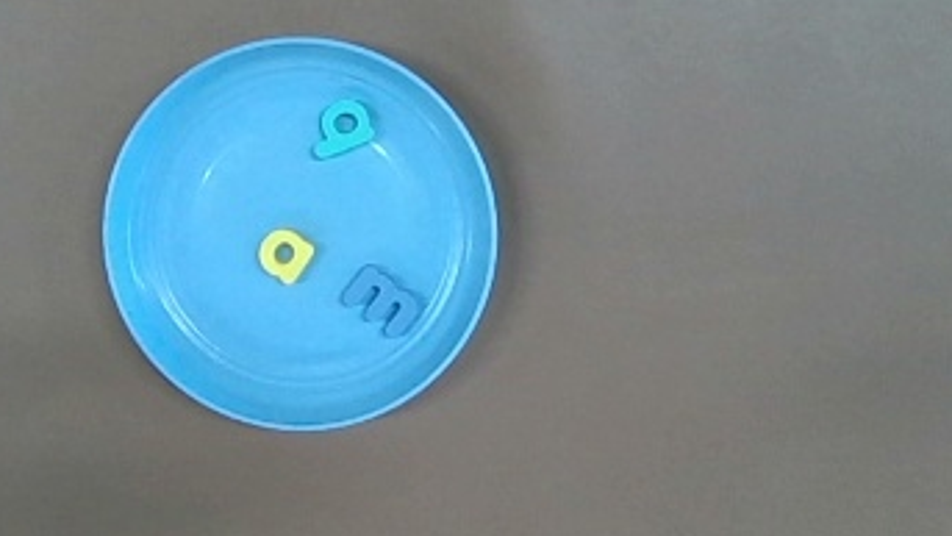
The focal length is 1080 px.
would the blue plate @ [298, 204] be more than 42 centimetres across no
